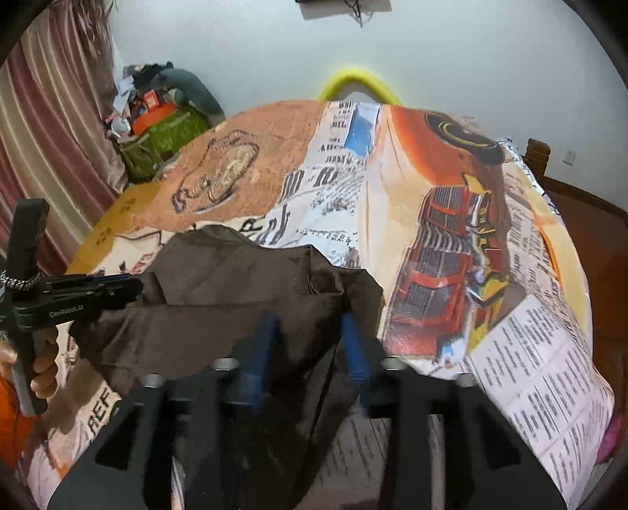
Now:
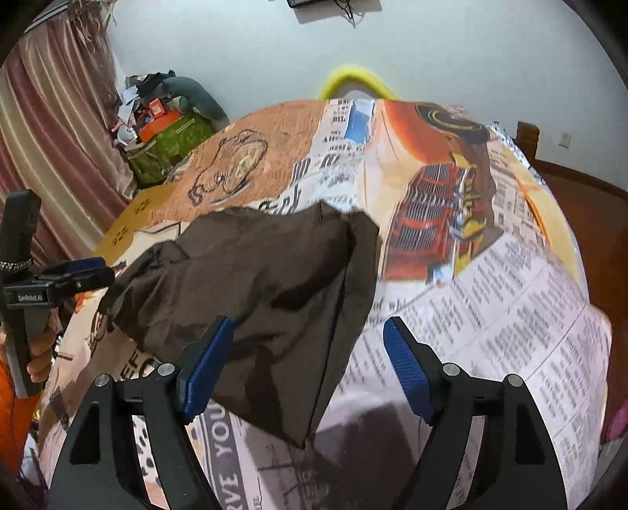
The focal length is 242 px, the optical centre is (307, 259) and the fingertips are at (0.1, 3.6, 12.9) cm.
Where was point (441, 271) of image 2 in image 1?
[452, 347]
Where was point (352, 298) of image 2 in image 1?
[341, 377]
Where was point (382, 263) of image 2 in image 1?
[382, 330]
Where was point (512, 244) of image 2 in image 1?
[534, 312]
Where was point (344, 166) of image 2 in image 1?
[342, 187]
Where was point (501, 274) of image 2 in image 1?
[517, 350]
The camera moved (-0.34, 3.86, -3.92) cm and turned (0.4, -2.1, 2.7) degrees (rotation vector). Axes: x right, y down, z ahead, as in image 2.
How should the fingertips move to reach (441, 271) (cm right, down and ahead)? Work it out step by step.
In image 1: (452, 347)
Lens distortion: too large to triangulate
Depth ~ 15.0 cm
Right of the camera ~ 9.4 cm
Down from the camera ~ 0.9 cm
From the fingertips = (right, down, depth) - fingertips = (9.4, 0.9, 15.0) - (0.1, 3.6, 12.9) = (9.3, -2.7, 2.1) cm
Between the fingers? no
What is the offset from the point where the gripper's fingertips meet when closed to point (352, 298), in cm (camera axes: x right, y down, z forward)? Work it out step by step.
In image 1: (341, 377)
Lens distortion: too large to triangulate
Depth ~ 15.6 cm
Right of the camera = (x - centre x) * depth / focal length = (352 - 307) * 15.6 / 242 = 2.9 cm
Down from the camera = (y - centre y) * depth / focal length = (298 - 259) * 15.6 / 242 = 2.5 cm
From the fingertips = (right, down, depth) - fingertips = (2.9, 2.5, 15.6) - (0.1, 3.6, 12.9) = (2.8, -1.1, 2.7) cm
Between the fingers? no
